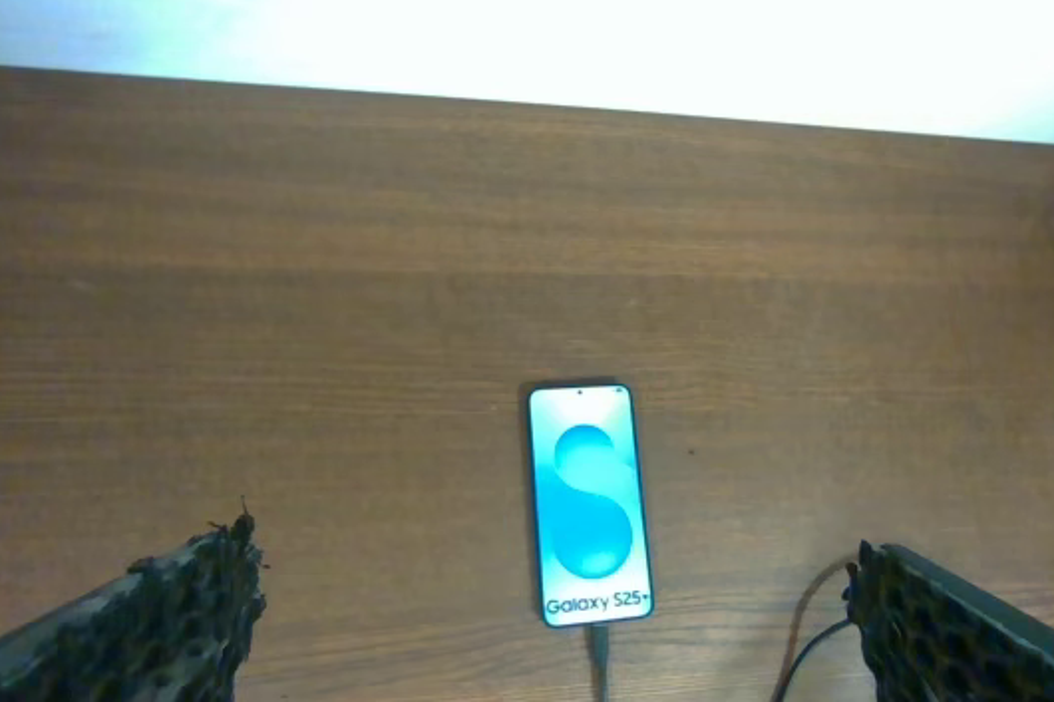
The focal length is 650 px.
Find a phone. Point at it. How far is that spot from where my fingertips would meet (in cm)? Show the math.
Where the fingertips would meet: at (561, 573), depth ~ 9.5 cm
Phone: at (587, 472), depth ~ 44.7 cm
Ahead = object depth - fingertip depth = 44.7 - 9.5 = 35.2 cm
Right of the fingertips ~ 1.4 cm
Down from the fingertips ~ 5.4 cm
Straight-line distance = sqrt(ahead**2 + right**2 + down**2) = sqrt(35.2**2 + 1.4**2 + 5.4**2) = 35.6 cm
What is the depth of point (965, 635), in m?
0.073
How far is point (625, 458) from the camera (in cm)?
45.5
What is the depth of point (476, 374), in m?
0.460
